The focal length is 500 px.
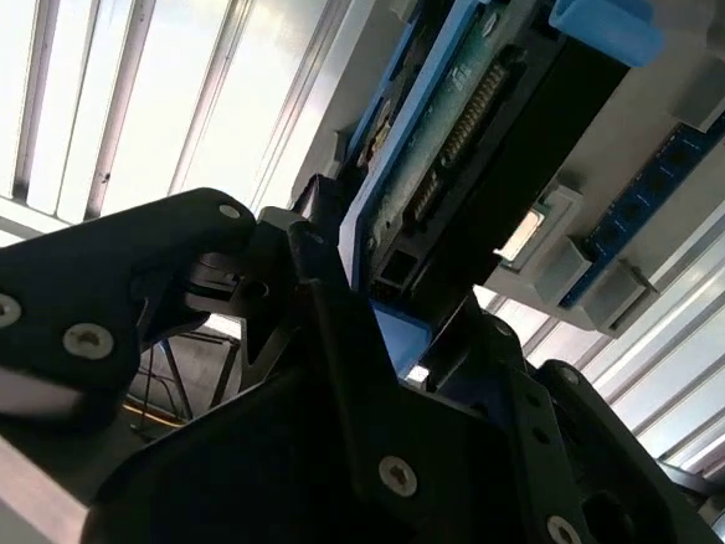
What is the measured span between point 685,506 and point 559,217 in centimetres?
18.8

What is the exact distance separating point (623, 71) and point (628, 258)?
0.22m

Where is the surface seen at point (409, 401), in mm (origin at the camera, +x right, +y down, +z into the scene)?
(8, 23, 88)

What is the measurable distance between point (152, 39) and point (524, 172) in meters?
0.20

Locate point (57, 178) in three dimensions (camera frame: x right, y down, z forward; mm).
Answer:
(-169, -52, 265)

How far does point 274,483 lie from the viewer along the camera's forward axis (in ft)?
0.21

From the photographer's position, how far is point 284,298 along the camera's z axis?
0.357ft

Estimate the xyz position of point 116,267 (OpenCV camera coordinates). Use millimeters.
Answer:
(-40, -1, 78)

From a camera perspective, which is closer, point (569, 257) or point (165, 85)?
point (165, 85)

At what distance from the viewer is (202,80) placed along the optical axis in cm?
23.7

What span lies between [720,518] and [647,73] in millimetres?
339

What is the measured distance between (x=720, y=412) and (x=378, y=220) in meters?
0.36

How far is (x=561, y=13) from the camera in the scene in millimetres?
78

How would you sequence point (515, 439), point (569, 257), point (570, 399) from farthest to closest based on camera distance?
point (569, 257), point (570, 399), point (515, 439)

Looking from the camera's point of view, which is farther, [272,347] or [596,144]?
[596,144]

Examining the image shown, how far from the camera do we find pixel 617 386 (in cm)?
34.6

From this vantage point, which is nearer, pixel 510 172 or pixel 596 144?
pixel 510 172

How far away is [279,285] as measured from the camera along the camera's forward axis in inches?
4.29

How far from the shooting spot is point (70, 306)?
0.222 ft

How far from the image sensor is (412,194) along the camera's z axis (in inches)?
4.27

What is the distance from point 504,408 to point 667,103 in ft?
0.70

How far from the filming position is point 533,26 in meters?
0.09

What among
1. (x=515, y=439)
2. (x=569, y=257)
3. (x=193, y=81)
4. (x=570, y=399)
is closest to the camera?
(x=515, y=439)
